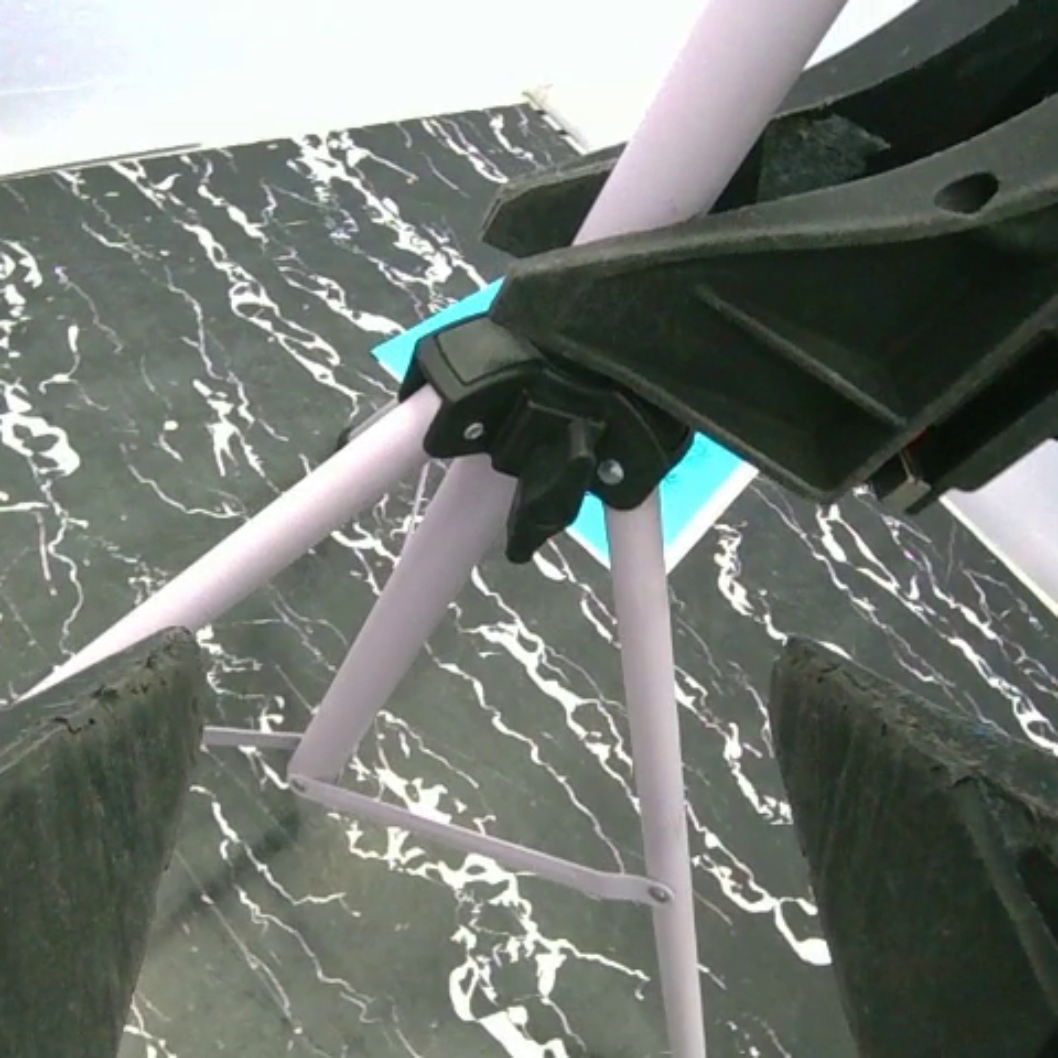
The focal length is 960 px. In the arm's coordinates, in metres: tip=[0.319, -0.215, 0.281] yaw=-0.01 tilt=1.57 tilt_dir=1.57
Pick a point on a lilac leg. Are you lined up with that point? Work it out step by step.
Lilac leg: pixel (378, 457)
Going straight down, the gripper lands at: (205, 1025)
Gap right in the picture: about -0.016 m (measured parallel to the ground, though from here the point appears right of the landing spot)
Gap up in the picture: about 0.056 m
Picture right, in the arm's axes = (cos(yaw), sin(yaw)) = (cos(-0.01), sin(-0.01)) = (1.000, -0.010)
Picture up, in the arm's axes = (-sin(yaw), cos(yaw)) = (0.010, 1.000)
Move = gap right * picture right + gap up * picture up = -0.016 * (1.000, -0.010) + 0.056 * (0.010, 1.000) = (-0.015, 0.056) m
New position = tip + move = (0.319, -0.215) + (-0.015, 0.056) = (0.304, -0.159) m
Length of the move = sqrt((-0.015)^2 + 0.056^2) = 0.058 m
Lined up (within 0.02 m)? 0.058 >= 0.02, so no
